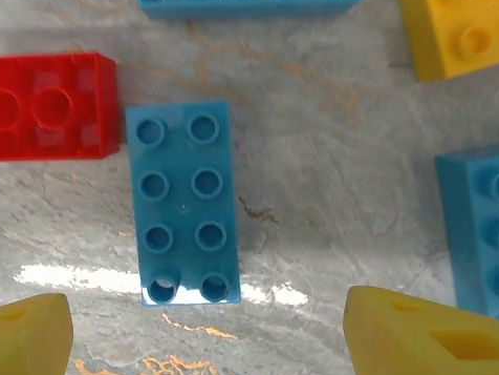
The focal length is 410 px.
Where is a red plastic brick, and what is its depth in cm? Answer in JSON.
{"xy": [31, 106], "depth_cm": 12.4}
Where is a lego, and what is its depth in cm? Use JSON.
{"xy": [178, 143], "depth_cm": 12.3}
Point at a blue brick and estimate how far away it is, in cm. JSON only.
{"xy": [486, 184], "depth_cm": 12.0}
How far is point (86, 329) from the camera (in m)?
0.152
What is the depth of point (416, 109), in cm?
13.8
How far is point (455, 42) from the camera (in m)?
0.117
